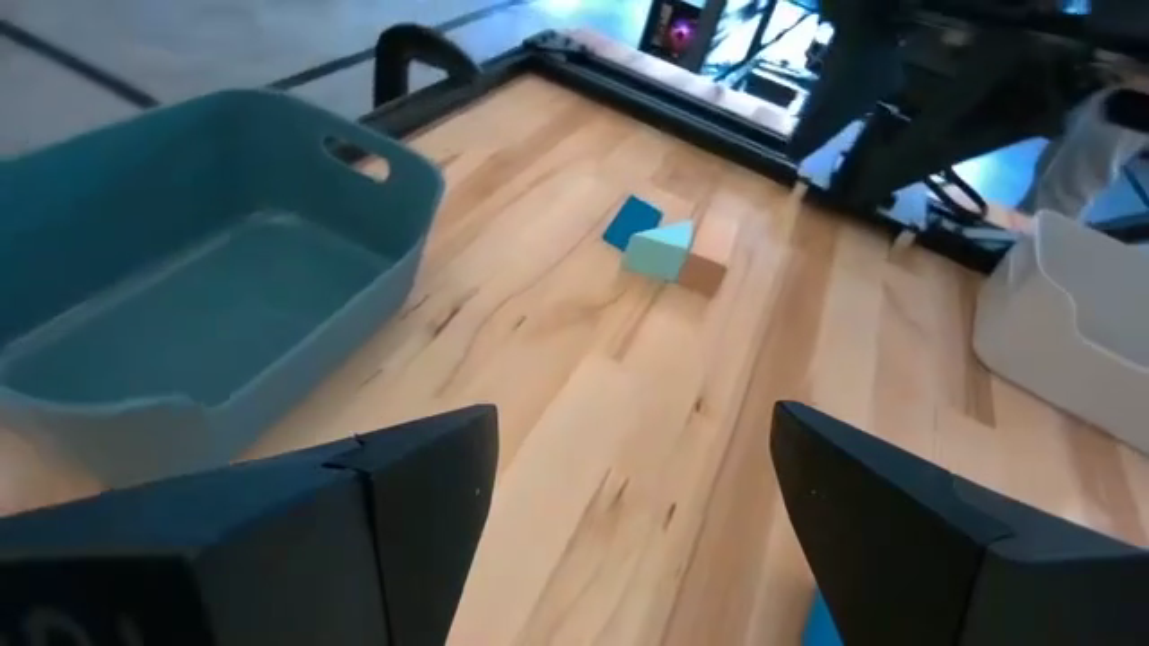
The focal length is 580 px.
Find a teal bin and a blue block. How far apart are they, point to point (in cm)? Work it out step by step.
Teal bin: at (209, 253), depth ≈ 33.2 cm
Blue block: at (636, 218), depth ≈ 43.8 cm
Offset across the image ≈ 25.9 cm
Depth offset = 43.8 − 33.2 = 10.6 cm
Distance = √(offset across the image² + depth offset²) = √(25.9² + 10.6²) = 28.0 cm
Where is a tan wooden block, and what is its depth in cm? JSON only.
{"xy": [715, 235], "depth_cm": 44.2}
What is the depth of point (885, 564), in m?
0.073
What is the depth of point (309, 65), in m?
2.271
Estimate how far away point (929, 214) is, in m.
0.550
